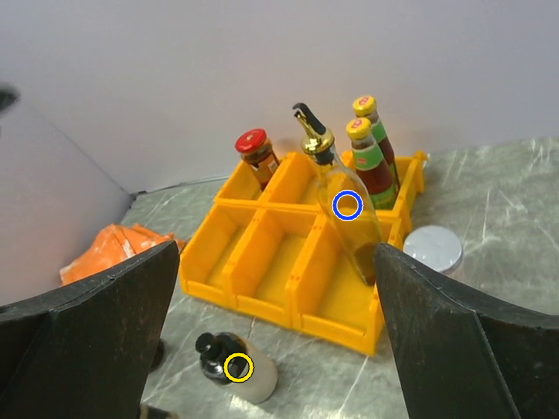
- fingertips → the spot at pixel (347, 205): 261 mm
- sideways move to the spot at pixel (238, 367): 52 mm left
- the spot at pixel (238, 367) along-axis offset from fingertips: 32 mm
